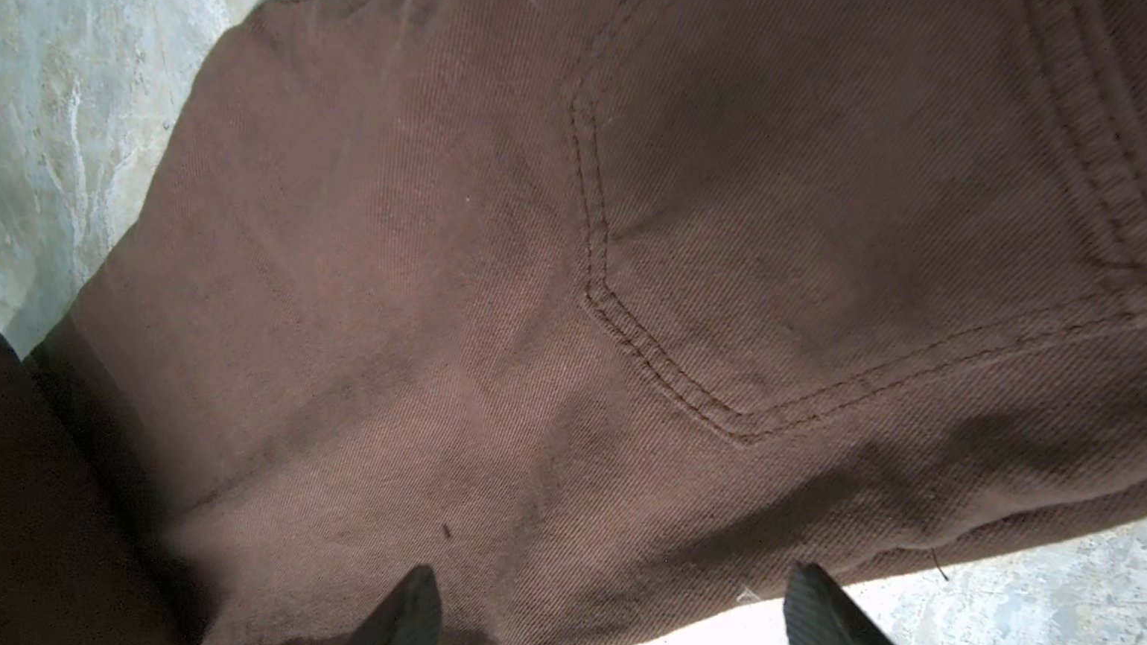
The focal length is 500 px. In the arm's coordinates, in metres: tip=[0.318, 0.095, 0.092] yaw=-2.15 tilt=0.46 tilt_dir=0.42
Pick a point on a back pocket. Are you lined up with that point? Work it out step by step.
Back pocket: pixel (882, 198)
Going straight down, the gripper lands at: (681, 449)
Error right in the image: about 0.045 m
Error up in the image: about 0.066 m
Image right, in the arm's axes = (cos(yaw), sin(yaw)) = (cos(-2.15), sin(-2.15)) = (-0.547, -0.837)
Image up, in the arm's axes = (-sin(yaw), cos(yaw)) = (0.837, -0.547)
Move = error right * image right + error up * image up = 0.045 * (-0.547, -0.837) + 0.066 * (0.837, -0.547) = (0.031, -0.074) m
Target = tip + move = (0.318, 0.095) + (0.031, -0.074) = (0.349, 0.021) m
Length of the move = sqrt(0.031^2 + (-0.074)^2) = 0.080 m
Lined up (within 0.02 m)? 0.080 >= 0.02, so no
